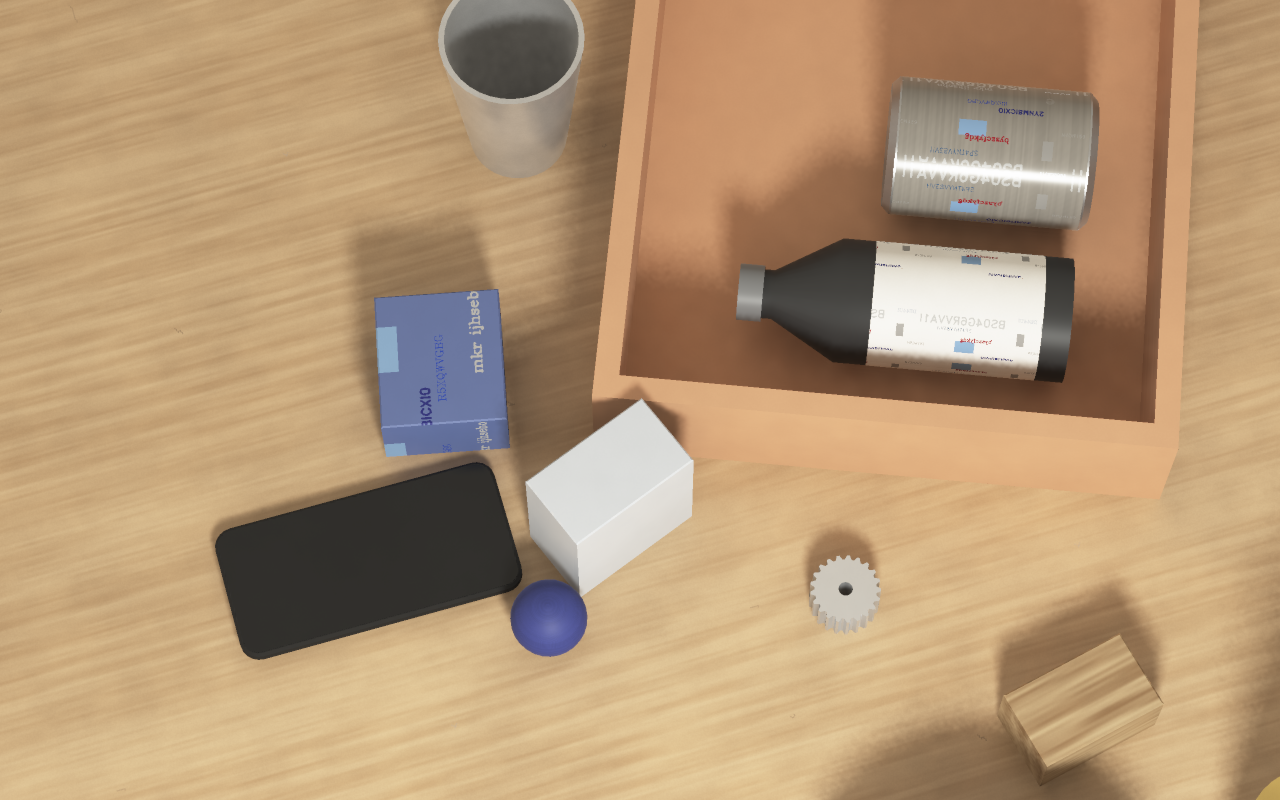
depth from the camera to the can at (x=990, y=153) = 1.9 m
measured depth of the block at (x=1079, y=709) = 1.9 m
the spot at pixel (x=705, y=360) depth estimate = 2.0 m
